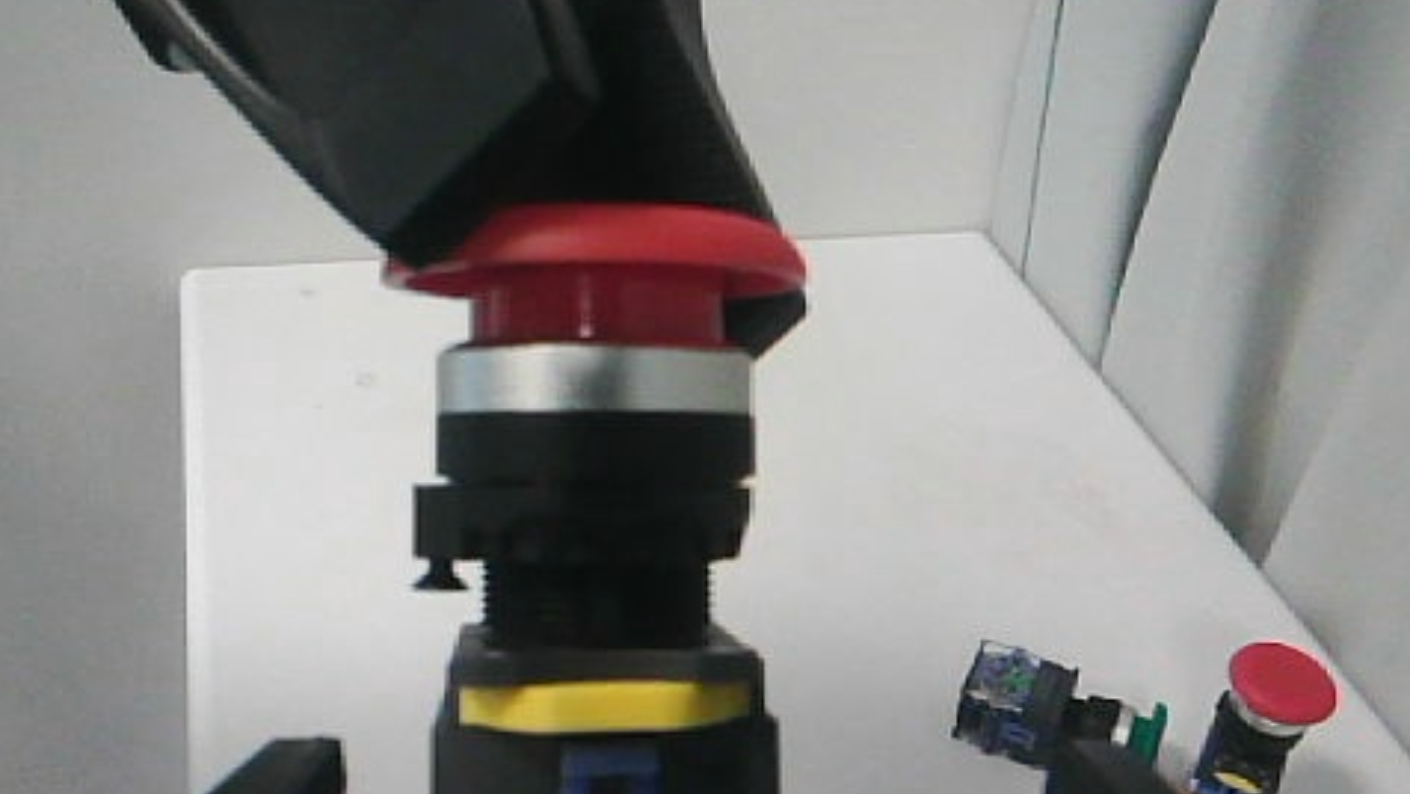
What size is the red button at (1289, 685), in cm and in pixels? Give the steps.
Physical span ≈ 3.7 cm
Edge pixels: (1233, 685), (1334, 685)
Span in pixels = 1334 - 1233 = 101 px
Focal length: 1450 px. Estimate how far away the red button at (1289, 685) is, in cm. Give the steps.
Distance = focal length * physical span / span in pixels = 1450 * 3.7 / 101 = 53.1 cm
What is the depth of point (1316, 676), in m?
0.54
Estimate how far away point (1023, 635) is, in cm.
65.1
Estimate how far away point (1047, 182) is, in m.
0.83
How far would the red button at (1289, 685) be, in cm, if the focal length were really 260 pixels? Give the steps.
Distance = focal length * physical span / span in pixels = 260 * 3.7 / 101 = 9.5 cm
